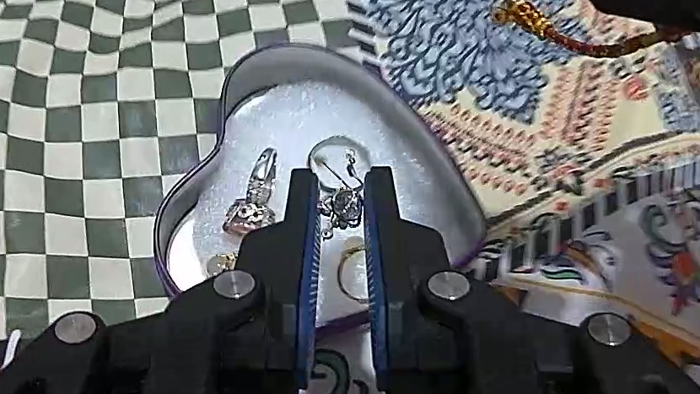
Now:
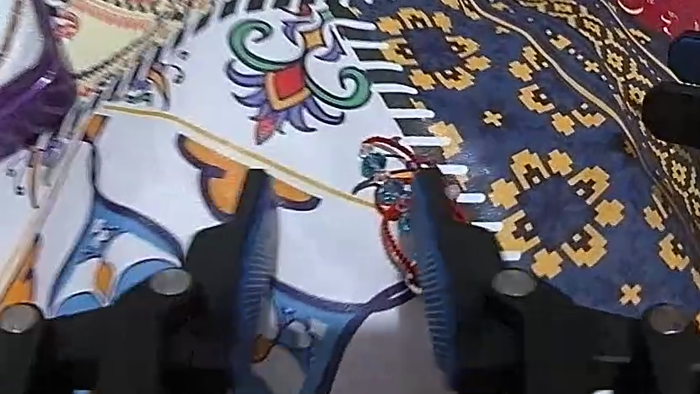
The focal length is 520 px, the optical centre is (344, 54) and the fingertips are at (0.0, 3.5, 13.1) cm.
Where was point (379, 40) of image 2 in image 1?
out of view
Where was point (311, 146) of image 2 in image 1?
out of view
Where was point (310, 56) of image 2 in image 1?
[688, 237]
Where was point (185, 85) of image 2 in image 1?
[618, 267]
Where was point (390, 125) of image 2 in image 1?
out of view
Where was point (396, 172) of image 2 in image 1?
out of view
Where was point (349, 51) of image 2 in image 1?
out of view
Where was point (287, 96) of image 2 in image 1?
[687, 274]
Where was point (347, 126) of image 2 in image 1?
out of view
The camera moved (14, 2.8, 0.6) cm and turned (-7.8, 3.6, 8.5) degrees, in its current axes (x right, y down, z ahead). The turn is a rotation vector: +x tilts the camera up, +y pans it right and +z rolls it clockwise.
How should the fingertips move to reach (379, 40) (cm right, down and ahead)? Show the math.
Same point in image 1: out of view, so can't triangulate
Estimated depth ~ 17.7 cm
Right of the camera = (x - centre x) * depth / focal length = (379 - 344) * 17.7 / 520 = 1.2 cm
Down from the camera = (y - centre y) * depth / focal length = (40 - 54) * 17.7 / 520 = -0.5 cm
From the fingertips = (right, down, depth) - fingertips = (1.2, -0.5, 17.7) - (0.0, 3.5, 13.1) = (1.2, -4.0, 4.6) cm
Between the fingers? no
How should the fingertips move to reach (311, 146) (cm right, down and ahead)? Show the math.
Same point in image 1: out of view, so can't triangulate
Estimated depth ~ 14.8 cm
Right of the camera = (x - centre x) * depth / focal length = (311 - 344) * 14.8 / 520 = -0.9 cm
Down from the camera = (y - centre y) * depth / focal length = (146 - 54) * 14.8 / 520 = 2.6 cm
From the fingertips = (right, down, depth) - fingertips = (-0.9, 2.6, 14.8) - (0.0, 3.5, 13.1) = (-0.9, -0.9, 1.7) cm
Between the fingers? no
